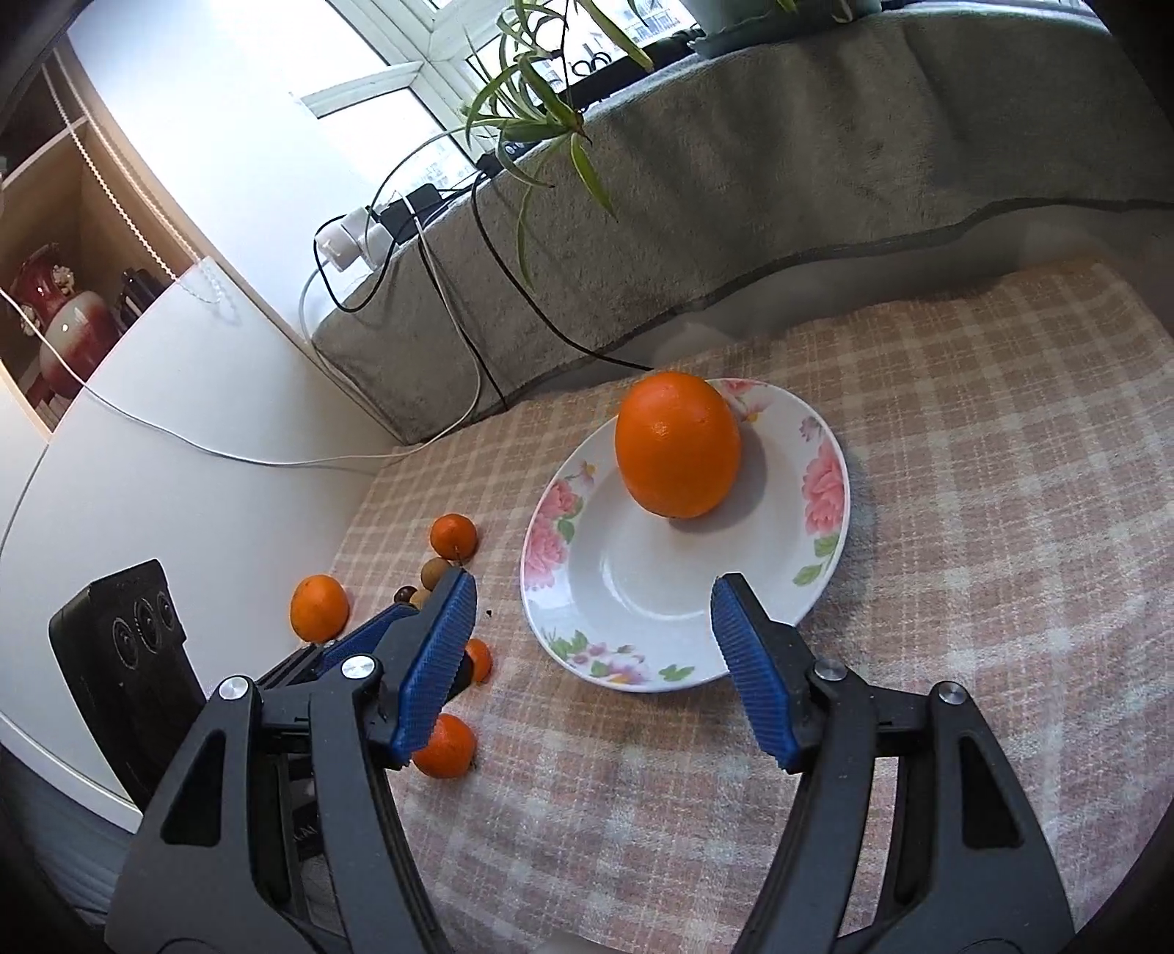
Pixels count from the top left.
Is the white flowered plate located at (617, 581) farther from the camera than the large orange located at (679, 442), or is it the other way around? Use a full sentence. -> Of the white flowered plate located at (617, 581) and the large orange located at (679, 442), the more remote from the camera is the white flowered plate.
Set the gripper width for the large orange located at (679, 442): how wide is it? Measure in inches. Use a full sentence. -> In reality, the large orange located at (679, 442) is 2.5 in wide.
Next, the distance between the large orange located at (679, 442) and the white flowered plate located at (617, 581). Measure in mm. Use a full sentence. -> In the real scene, the large orange located at (679, 442) and the white flowered plate located at (617, 581) are separated by 87 mm, point to point.
